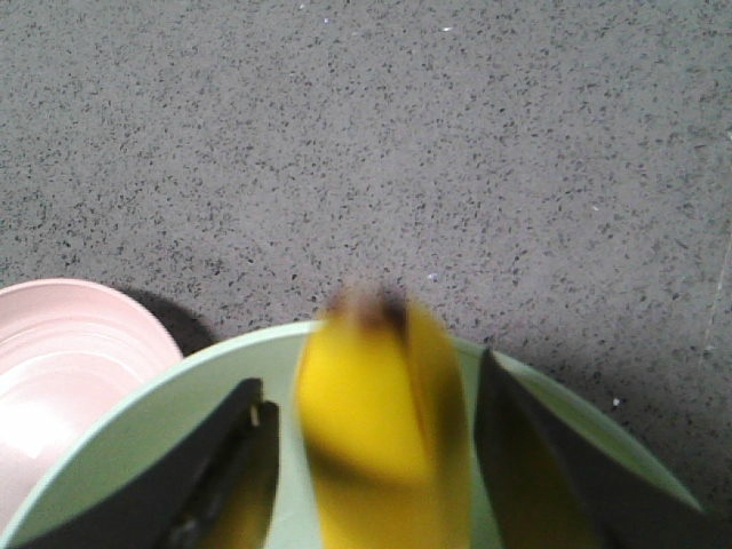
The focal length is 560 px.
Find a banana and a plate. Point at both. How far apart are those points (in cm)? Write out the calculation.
Banana: at (380, 403), depth ~ 11.6 cm
Plate: at (80, 343), depth ~ 28.1 cm
Gap in the image plane ~ 14.3 cm
Depth gap = 28.1 - 11.6 = 16.5 cm
Distance = sqrt(gap in the image plane**2 + depth gap**2) = sqrt(14.3**2 + 16.5**2) = 21.8 cm
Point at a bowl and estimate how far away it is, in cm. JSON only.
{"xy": [156, 416], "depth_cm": 16.8}
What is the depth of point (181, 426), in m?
0.176
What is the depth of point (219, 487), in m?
0.081
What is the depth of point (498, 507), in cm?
10.2
